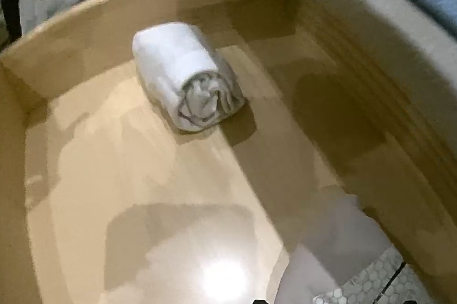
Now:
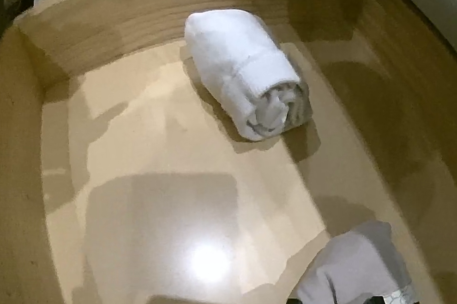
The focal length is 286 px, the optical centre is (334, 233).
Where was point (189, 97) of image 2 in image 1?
[141, 103]
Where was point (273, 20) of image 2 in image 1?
[218, 28]
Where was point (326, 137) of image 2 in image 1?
[262, 122]
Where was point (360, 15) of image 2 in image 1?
[300, 11]
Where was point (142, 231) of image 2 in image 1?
[100, 218]
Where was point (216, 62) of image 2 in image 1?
[153, 67]
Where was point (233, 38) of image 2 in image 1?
[166, 46]
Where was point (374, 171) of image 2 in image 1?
[312, 146]
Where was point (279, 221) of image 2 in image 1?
[214, 199]
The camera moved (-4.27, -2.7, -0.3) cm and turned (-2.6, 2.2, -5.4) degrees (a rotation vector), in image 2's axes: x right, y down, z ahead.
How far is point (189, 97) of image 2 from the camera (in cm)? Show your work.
Same point in image 1: (141, 103)
Lens distortion: too large to triangulate
Depth: about 14.9 cm
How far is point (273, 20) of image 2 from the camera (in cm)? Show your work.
Same point in image 1: (218, 28)
Lens distortion: too large to triangulate
Depth: about 17.5 cm
